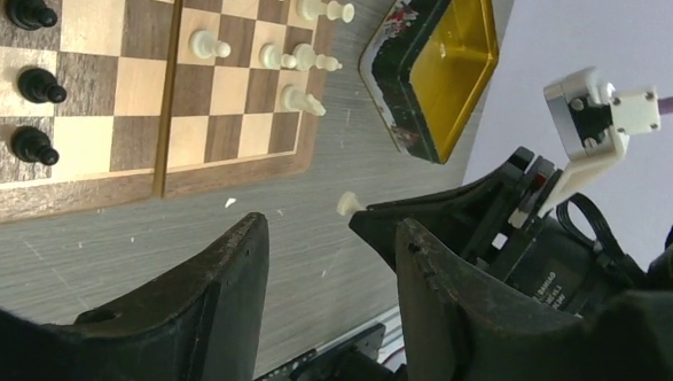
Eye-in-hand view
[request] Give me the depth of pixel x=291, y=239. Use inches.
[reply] 18.4 inches from the camera.
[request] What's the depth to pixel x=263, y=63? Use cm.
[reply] It's 32.5 centimeters away.
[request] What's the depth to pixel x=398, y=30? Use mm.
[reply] 456 millimeters, roughly.
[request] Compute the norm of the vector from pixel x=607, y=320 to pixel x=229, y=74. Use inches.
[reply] 11.6 inches
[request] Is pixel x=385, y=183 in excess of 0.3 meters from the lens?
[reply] Yep
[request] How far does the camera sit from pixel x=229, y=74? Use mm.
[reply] It's 307 millimeters away.
